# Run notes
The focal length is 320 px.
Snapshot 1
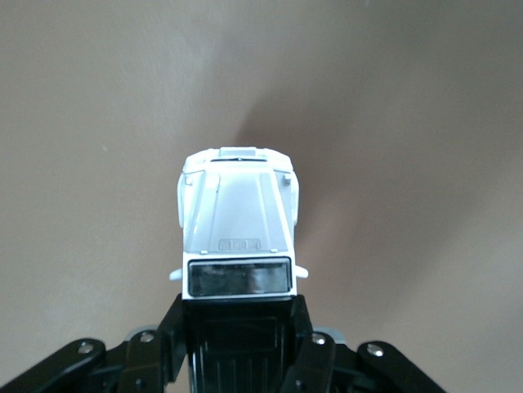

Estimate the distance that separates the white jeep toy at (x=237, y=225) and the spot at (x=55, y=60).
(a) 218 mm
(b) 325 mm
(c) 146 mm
a
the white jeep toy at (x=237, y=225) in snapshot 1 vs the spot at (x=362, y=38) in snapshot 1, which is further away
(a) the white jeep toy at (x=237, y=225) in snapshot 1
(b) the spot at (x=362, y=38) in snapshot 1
b
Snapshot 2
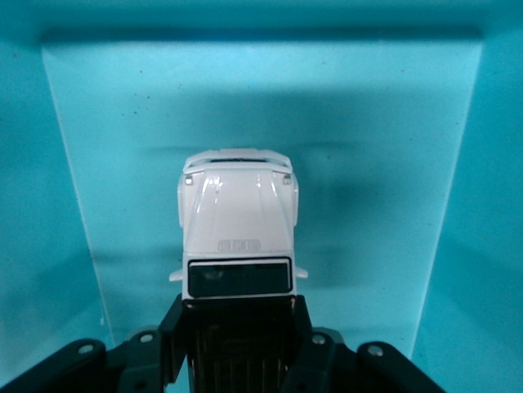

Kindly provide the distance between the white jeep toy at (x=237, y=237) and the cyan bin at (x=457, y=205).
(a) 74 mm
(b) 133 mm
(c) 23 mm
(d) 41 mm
b
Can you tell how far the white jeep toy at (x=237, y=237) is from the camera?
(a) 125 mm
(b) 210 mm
a
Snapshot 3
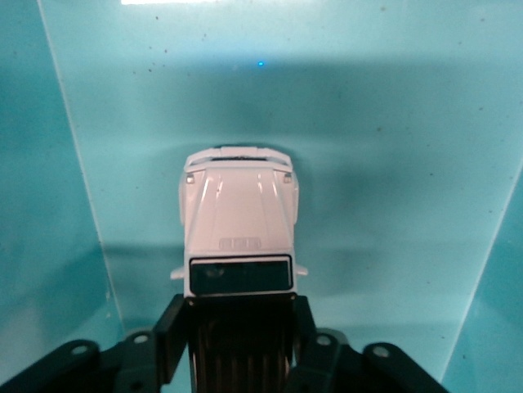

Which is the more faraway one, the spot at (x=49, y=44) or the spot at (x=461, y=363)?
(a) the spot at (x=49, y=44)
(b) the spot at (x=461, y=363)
b
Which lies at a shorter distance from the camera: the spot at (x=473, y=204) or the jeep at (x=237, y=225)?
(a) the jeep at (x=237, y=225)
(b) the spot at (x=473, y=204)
a
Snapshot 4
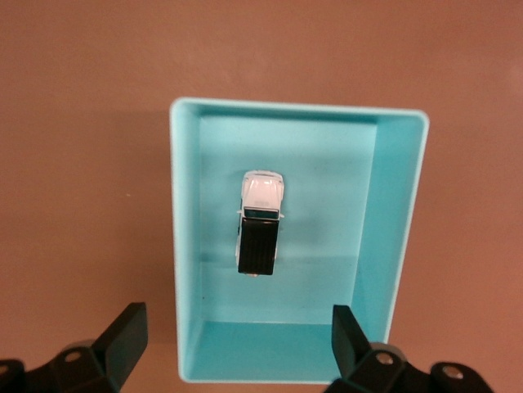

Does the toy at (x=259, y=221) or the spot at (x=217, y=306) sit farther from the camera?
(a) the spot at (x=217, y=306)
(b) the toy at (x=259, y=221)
a
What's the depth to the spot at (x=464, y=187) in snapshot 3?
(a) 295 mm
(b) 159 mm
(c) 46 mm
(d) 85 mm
b
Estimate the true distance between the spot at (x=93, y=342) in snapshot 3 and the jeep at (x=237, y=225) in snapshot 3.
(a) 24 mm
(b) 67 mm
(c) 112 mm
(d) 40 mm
b
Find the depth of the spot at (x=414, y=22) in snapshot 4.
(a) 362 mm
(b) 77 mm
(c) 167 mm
a
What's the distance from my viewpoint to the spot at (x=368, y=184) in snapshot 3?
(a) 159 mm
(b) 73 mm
a
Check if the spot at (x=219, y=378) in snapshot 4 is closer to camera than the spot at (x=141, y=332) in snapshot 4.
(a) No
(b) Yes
a
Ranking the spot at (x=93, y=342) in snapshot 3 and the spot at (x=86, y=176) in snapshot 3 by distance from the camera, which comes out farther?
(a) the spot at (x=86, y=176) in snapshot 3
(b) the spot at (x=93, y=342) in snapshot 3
a
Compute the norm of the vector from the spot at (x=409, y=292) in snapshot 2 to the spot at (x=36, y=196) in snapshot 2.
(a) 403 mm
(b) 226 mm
b
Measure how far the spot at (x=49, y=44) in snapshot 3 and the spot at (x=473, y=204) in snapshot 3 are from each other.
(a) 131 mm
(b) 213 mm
b
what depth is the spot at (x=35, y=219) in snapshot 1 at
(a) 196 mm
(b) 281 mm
b
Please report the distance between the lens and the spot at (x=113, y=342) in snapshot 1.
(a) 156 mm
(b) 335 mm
b
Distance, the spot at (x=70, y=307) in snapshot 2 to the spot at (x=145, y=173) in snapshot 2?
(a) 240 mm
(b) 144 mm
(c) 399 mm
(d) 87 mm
d
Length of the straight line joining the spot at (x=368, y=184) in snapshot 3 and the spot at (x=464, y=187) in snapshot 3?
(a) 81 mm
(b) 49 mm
b
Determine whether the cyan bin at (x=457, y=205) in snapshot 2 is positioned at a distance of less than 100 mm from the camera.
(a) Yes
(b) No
b
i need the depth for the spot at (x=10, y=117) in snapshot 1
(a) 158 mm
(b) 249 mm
b
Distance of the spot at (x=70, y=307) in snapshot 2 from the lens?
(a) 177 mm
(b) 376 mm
a
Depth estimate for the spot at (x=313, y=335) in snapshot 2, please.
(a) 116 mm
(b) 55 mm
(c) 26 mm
a
